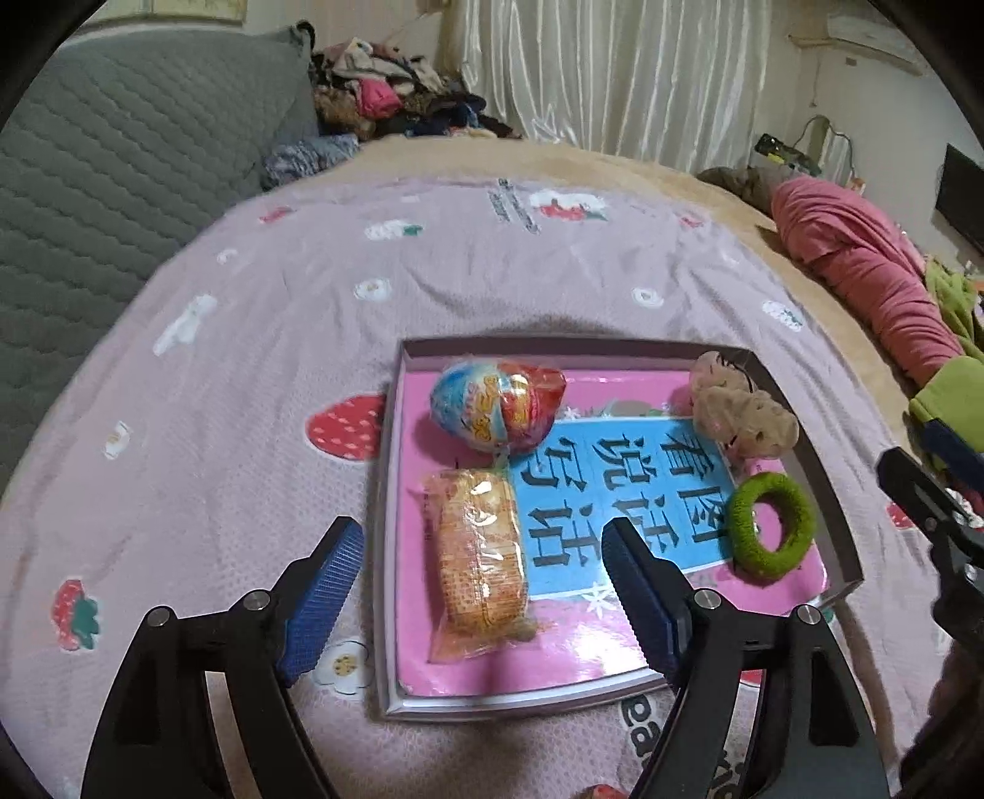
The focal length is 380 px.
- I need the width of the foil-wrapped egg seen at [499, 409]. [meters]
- 0.072 meters.
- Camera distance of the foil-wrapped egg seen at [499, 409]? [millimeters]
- 202 millimeters.
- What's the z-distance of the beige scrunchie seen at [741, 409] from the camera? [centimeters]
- 21.3 centimeters.
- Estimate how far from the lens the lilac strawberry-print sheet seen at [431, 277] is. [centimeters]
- 34.7 centimeters.
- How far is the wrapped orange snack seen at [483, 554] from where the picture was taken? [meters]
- 0.167 meters.
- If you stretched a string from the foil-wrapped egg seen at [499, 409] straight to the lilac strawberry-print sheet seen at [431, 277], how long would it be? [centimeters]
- 20.6 centimeters.
